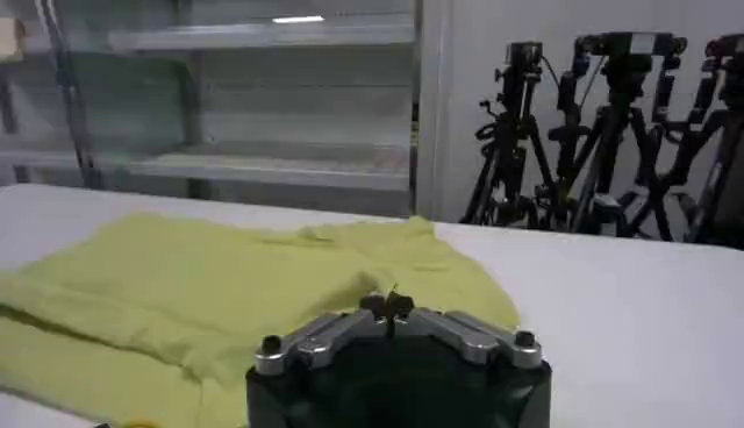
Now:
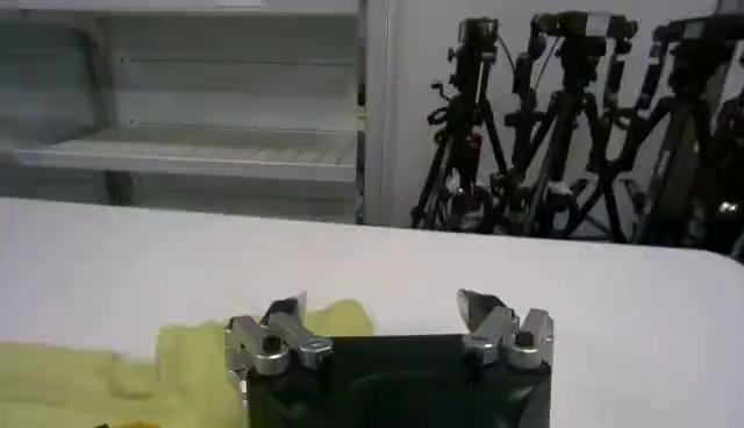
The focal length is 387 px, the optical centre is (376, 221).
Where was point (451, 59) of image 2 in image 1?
[498, 79]
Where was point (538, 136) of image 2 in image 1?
[584, 150]
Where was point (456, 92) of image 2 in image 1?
[502, 109]
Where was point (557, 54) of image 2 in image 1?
[602, 72]
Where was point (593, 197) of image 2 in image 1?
[643, 211]
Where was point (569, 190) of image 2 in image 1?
[615, 202]
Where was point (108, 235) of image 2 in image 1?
[216, 222]
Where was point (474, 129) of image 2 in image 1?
[519, 143]
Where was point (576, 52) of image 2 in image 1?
[620, 70]
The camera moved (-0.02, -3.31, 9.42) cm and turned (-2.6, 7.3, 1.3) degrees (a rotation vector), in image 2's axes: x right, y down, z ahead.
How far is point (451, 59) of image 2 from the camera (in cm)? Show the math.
In image 1: (498, 79)
Lens distortion: small
Without the rotation = (498, 79) rotated by (2.6, -7.3, -1.3) degrees = (444, 61)
Shift in x = 444 - 451 = -7 px, too small to triangulate
Depth: about 98.9 cm
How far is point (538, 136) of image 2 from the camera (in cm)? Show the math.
In image 1: (584, 150)
Lens distortion: small
Without the rotation = (584, 150) rotated by (2.6, -7.3, -1.3) degrees = (524, 132)
Shift in x = 524 - 538 = -14 px
Pixels from centre = 524 - 376 = 148 px
Depth = (focal length * move right - pixels from centre * move ahead) / shift = (387 * (-0.02) - 148 * 9.42) / (-14) = (-7.74 - 1394.16) / (-14) = -1401.9 / (-14) = 100.1 cm
